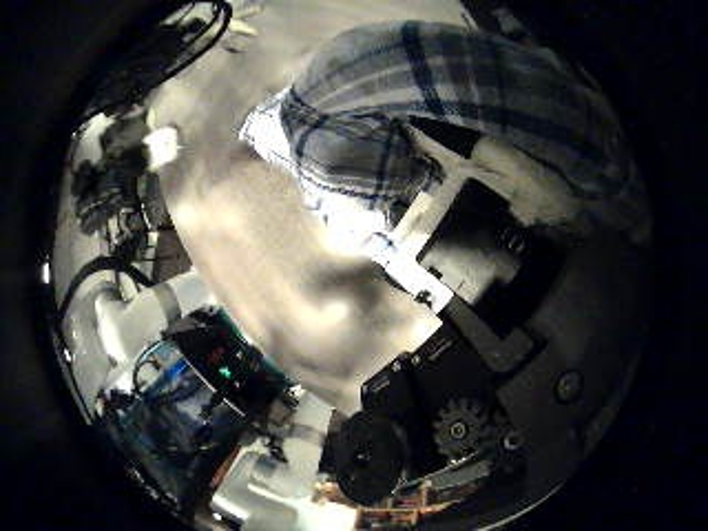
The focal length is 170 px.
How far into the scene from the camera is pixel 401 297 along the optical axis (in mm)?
195

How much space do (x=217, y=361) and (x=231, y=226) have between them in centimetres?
47.6

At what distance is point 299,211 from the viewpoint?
0.188 m

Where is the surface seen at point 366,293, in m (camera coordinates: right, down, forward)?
(0.022, 0.039, 0.202)

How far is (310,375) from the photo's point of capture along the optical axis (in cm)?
26.6

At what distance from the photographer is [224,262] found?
23.1 centimetres

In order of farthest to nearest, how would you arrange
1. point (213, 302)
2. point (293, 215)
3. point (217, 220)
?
point (213, 302) > point (217, 220) > point (293, 215)

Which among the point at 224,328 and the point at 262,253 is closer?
the point at 262,253

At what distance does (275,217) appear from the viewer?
0.196 meters

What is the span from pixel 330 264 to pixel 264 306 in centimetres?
13.4

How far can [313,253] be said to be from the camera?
0.655 feet

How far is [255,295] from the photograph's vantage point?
0.774 ft

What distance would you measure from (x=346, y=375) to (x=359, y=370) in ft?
0.091

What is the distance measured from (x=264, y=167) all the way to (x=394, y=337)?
0.282 m

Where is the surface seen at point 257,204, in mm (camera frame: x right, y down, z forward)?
(-118, -74, 195)

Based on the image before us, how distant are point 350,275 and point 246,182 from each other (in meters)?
0.185

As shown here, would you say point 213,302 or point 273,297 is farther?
point 213,302

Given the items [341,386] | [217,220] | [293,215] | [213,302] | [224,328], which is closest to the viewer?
[293,215]

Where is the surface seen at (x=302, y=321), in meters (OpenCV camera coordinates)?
(-0.068, 0.089, 0.232)

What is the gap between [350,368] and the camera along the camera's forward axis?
9.57 inches

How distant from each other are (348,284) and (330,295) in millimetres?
29

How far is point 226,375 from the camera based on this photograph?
0.372 m
